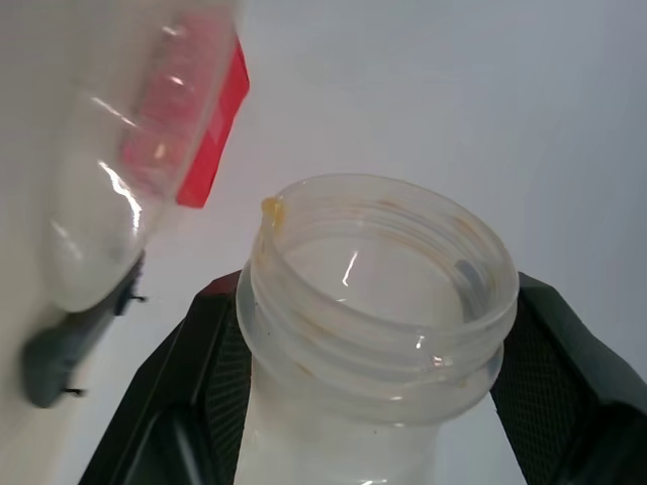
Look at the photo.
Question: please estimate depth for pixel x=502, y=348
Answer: It's roughly 7.6 centimeters from the lens.

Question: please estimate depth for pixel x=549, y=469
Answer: It's roughly 6.7 centimeters from the lens.

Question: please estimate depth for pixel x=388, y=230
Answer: It's roughly 9.1 centimeters from the lens.

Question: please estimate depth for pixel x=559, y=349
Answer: It's roughly 6.5 centimeters from the lens.

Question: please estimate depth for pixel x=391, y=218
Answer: It's roughly 8.9 centimeters from the lens.

